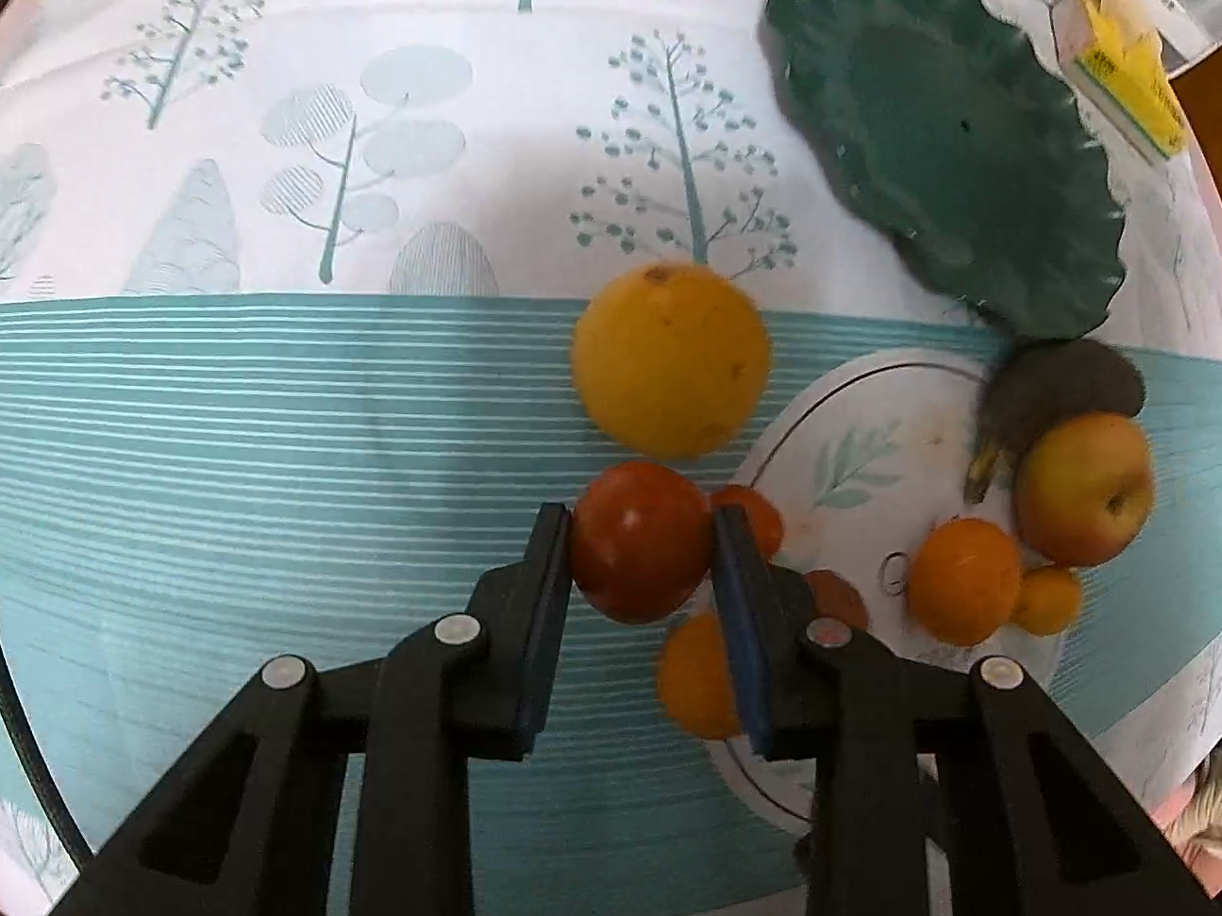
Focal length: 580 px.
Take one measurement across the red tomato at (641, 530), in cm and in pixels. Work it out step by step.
Real size ≈ 3.4 cm
Edges: (641, 460), (641, 623)
Size in pixels = 623 - 460 = 163 px
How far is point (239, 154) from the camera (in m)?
0.168
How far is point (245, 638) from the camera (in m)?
0.138
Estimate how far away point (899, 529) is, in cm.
19.5
